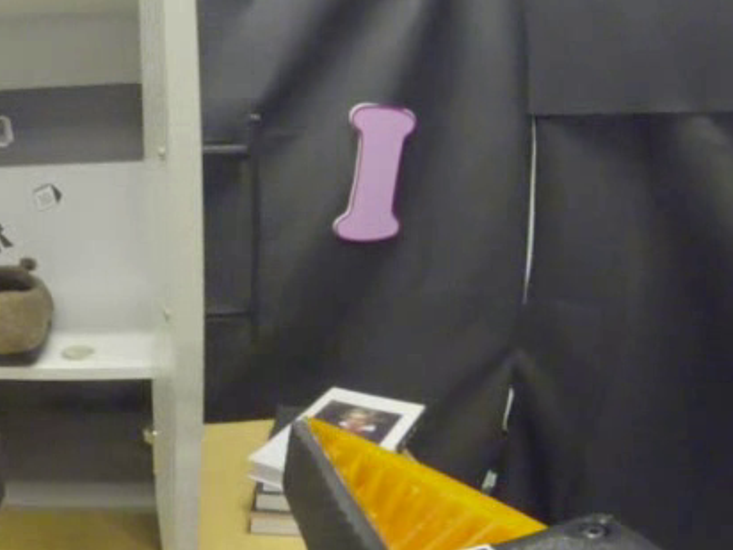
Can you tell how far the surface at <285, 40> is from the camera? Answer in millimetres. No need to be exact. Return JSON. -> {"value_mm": 1009}
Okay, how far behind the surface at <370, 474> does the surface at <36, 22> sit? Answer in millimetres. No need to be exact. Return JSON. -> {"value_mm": 475}
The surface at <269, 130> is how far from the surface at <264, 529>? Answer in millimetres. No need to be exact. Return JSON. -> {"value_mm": 783}
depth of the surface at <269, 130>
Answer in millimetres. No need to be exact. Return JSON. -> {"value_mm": 1039}
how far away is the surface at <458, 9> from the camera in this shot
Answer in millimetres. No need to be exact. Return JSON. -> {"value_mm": 1111}
